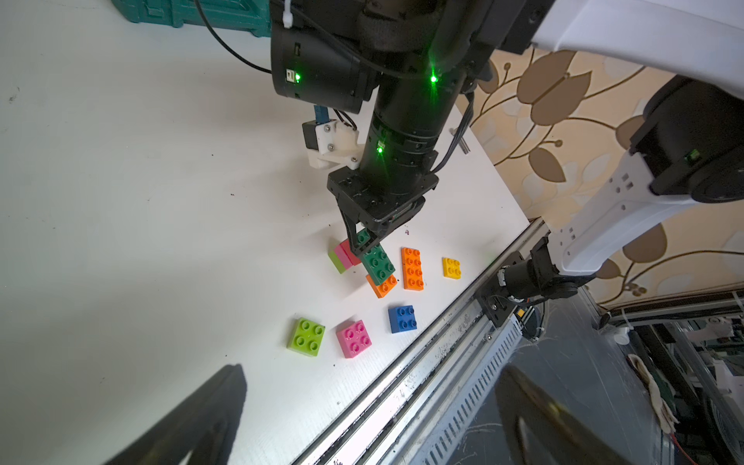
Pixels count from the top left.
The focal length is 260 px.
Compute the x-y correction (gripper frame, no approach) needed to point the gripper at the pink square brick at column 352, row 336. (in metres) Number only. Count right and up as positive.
[-0.02, -0.16]
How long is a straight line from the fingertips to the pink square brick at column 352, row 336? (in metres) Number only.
0.23
